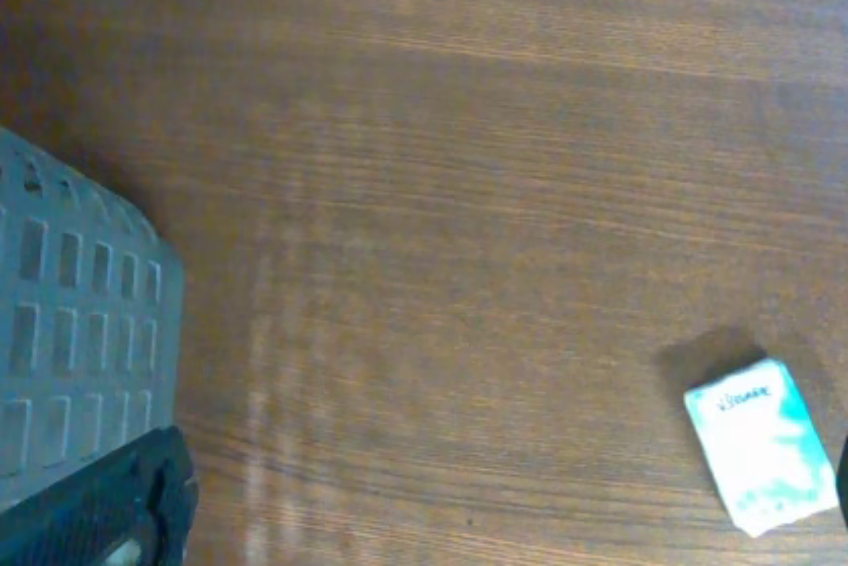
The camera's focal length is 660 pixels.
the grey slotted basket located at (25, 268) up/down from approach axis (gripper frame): down: 2 inches
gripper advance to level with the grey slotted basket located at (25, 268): 6 inches
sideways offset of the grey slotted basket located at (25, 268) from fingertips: left: 8 inches
